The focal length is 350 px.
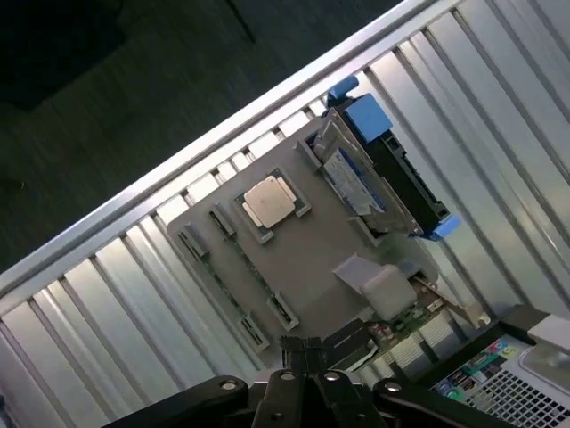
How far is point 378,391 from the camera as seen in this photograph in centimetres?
9.9

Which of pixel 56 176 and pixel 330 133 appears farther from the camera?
pixel 56 176

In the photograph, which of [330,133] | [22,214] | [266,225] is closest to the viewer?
[330,133]

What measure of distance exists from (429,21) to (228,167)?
27.6cm

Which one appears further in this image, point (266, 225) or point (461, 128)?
point (461, 128)

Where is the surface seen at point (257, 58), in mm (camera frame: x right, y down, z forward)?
(-94, -564, 1234)

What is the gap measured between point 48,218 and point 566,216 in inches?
54.37

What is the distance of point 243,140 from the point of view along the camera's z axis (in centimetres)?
38.0

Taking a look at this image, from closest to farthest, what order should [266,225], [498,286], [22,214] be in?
[266,225], [498,286], [22,214]

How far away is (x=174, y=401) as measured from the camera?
9.1 centimetres

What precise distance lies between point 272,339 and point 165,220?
0.169 meters

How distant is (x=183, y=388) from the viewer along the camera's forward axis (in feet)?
1.223

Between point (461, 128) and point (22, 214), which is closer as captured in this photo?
point (461, 128)

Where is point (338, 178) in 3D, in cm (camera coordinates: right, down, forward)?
(4.9, -3.6, 31.8)

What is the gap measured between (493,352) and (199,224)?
327mm

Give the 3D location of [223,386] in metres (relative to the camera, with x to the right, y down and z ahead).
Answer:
(-0.017, 0.048, 0.100)

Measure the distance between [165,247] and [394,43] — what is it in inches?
13.23

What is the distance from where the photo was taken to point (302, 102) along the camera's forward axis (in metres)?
0.381

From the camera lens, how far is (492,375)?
325 millimetres

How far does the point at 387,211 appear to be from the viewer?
25.5cm

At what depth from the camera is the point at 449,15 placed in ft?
1.269

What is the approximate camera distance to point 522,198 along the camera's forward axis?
38.6 cm

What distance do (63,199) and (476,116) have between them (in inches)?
49.81
